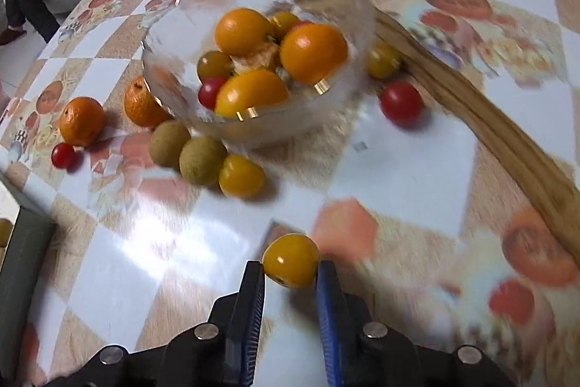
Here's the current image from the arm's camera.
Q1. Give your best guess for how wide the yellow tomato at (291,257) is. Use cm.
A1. 2.1 cm

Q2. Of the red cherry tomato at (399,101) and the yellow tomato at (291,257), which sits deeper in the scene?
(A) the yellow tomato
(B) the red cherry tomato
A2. B

